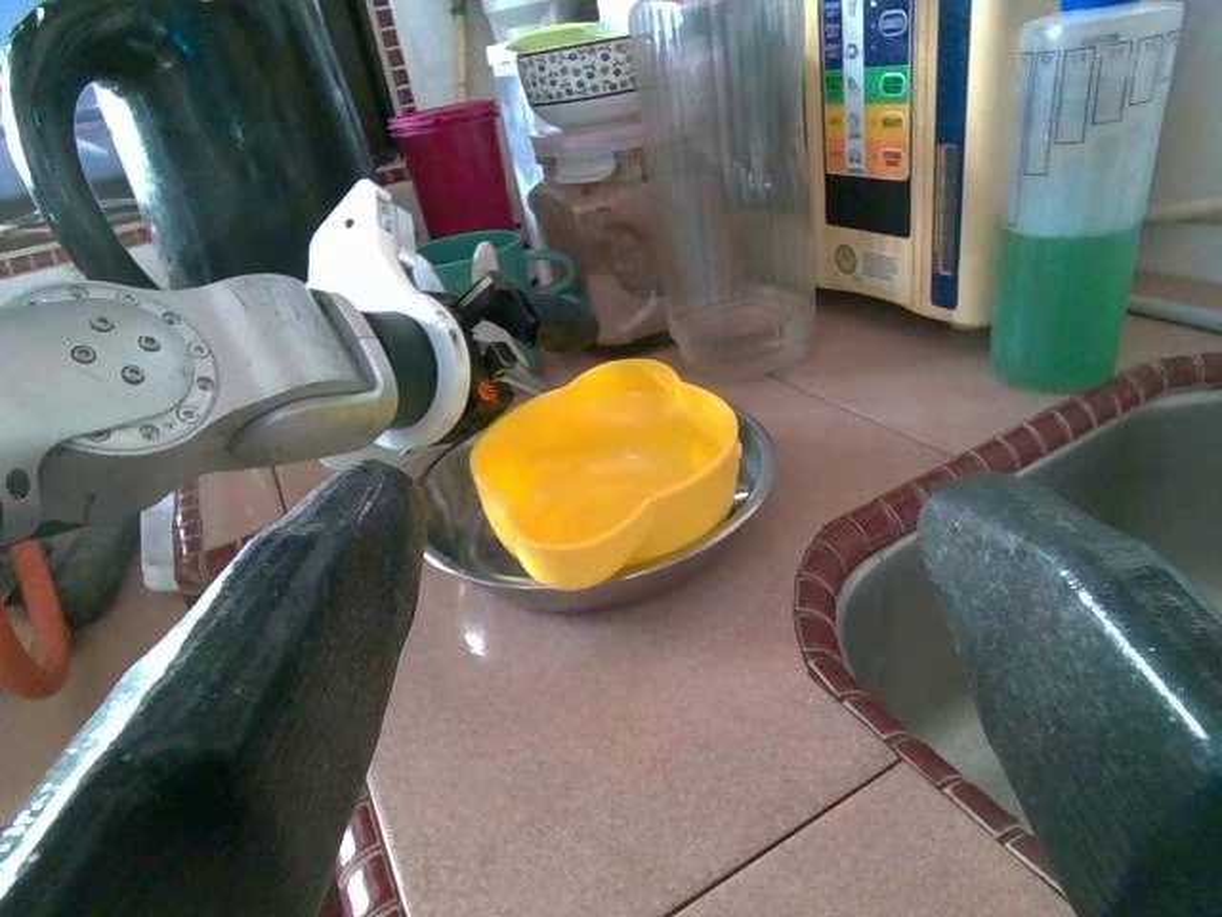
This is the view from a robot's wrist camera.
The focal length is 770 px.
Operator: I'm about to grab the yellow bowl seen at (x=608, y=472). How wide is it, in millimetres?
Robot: About 109 millimetres, judging by the image.
